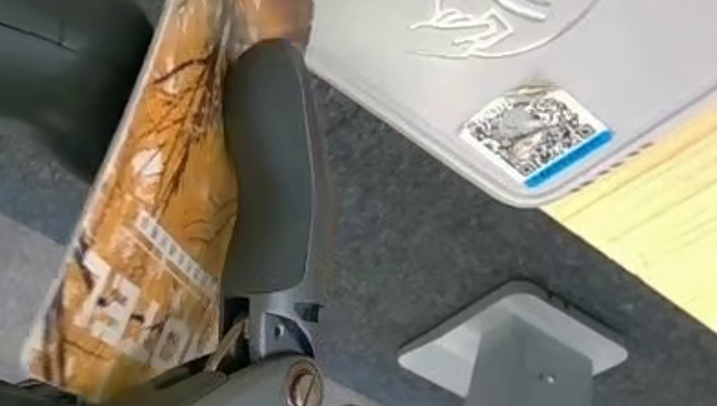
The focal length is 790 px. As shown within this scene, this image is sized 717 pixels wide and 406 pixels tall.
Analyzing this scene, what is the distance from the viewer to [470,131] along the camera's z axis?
174mm

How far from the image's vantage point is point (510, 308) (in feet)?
4.662

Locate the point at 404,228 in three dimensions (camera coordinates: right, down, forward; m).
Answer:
(0.071, 0.043, 1.334)

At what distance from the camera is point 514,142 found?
176 mm

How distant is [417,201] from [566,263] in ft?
0.952

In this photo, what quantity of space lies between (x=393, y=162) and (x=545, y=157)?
1.055m

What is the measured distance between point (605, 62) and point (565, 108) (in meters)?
0.012

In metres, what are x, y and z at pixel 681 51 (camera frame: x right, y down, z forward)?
(0.059, -0.028, 0.159)

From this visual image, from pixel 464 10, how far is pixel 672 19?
0.120 feet

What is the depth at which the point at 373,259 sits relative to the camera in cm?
139.0

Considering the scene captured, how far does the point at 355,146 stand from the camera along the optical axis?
1.208 m

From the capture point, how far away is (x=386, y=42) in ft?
0.523

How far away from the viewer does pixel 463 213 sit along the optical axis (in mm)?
1308

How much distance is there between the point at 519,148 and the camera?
177 mm

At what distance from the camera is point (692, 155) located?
8.65 inches

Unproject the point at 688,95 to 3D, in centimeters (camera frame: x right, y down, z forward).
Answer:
(6.3, -2.1, 16.6)
